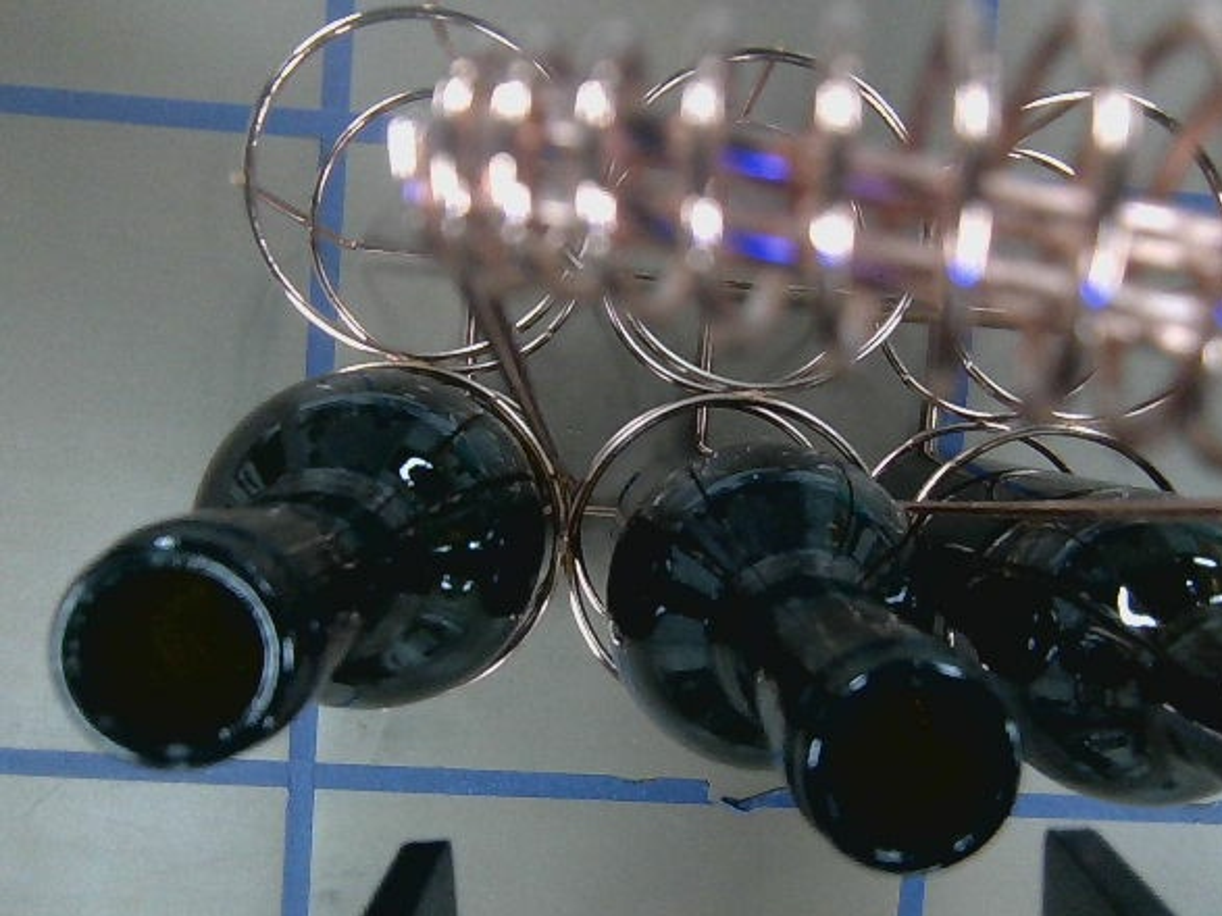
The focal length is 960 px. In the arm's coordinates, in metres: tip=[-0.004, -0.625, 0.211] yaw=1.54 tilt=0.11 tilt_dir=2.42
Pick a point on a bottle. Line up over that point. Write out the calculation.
Bottle: at (359, 556)
Spot straight below the gripper: (714, 773)
Gap right in the image ≈ -0.059 m
Gap up in the image ≈ 0.052 m
Image right, in the arm's axes = (cos(yaw), sin(yaw)) = (cos(1.54), sin(1.54)) = (0.031, 1.000)
Image up, in the arm's axes = (-sin(yaw), cos(yaw)) = (-1.000, 0.031)
Move = gap right · image right + gap up · image up = -0.059 · (0.031, 1.000) + 0.052 · (-1.000, 0.031) = (-0.054, -0.057) m
Goal = tip + move = (-0.004, -0.625) + (-0.054, -0.057) = (-0.058, -0.682) m
Distance to move = √((-0.054)² + (-0.057)²) = 0.079 m
Already lined up (within 0.02 m)? 0.079 ≥ 0.02, so no
